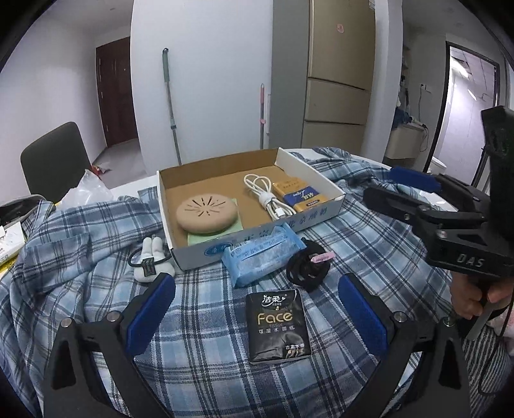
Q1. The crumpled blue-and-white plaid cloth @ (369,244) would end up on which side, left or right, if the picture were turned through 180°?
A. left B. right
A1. A. left

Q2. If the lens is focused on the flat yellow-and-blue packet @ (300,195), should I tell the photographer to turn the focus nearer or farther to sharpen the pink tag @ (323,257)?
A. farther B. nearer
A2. B. nearer

